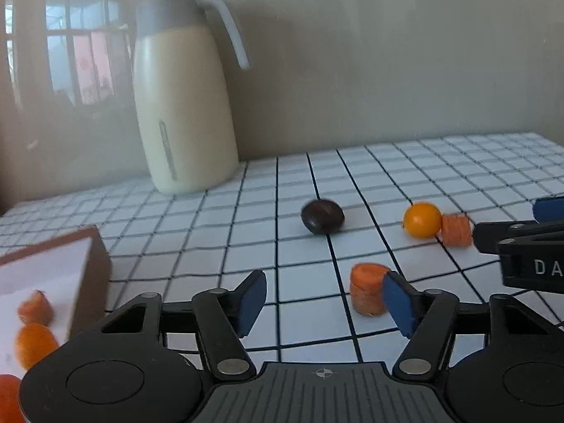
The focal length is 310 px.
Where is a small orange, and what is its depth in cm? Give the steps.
Location: (422, 220)
Opposite edges: (422, 202), (422, 238)
Size in pixels = 238 − 202 = 36 px
Real size ≈ 3.1 cm
Distance = focal length × real size ÷ size in pixels = 310 × 3.1 ÷ 36 = 26.7 cm
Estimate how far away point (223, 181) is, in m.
0.404
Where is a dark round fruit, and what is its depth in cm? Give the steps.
Location: (323, 216)
Opposite edges: (301, 218), (343, 215)
Size in pixels = √((343 − 301)² + (218 − 215)²) = 42 px
Real size ≈ 3.8 cm
Distance = focal length × real size ÷ size in pixels = 310 × 3.8 ÷ 42 = 28.0 cm
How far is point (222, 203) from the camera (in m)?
0.357
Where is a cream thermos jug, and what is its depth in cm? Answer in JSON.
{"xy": [183, 106], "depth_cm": 33.6}
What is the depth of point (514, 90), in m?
0.498
